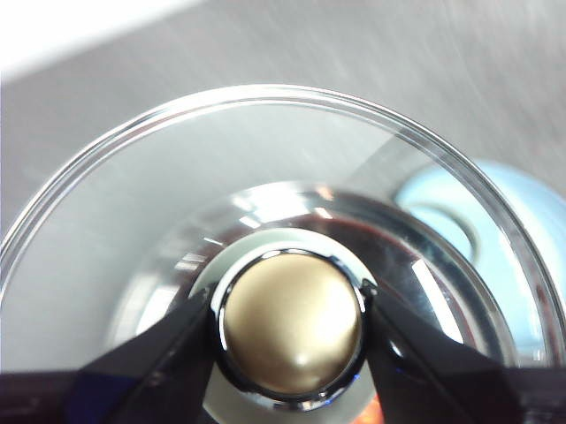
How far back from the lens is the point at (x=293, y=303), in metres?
0.102 m
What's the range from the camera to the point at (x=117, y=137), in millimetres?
191 mm
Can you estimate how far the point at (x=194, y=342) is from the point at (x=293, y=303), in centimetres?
2.6 cm
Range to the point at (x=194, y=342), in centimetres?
9.9 cm
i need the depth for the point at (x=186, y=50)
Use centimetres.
62.2 cm
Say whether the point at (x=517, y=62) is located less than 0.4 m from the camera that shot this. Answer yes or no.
no
